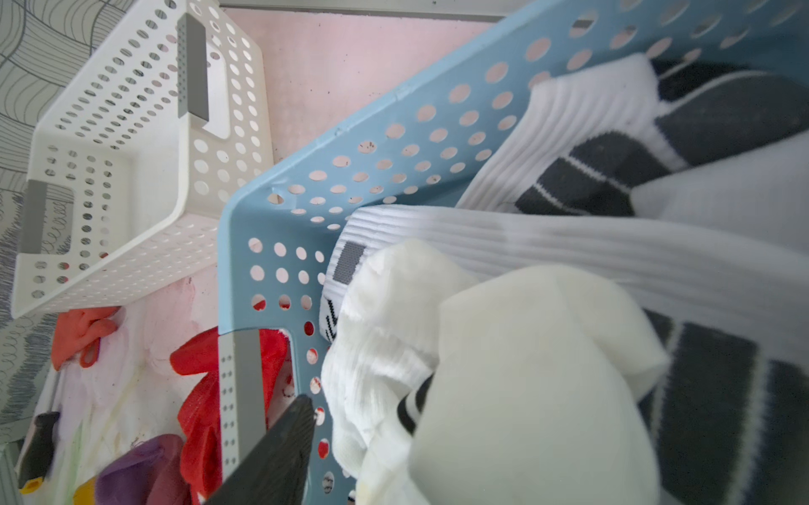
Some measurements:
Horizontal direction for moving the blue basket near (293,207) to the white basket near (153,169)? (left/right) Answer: left
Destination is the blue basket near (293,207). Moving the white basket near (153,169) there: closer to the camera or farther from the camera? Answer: closer
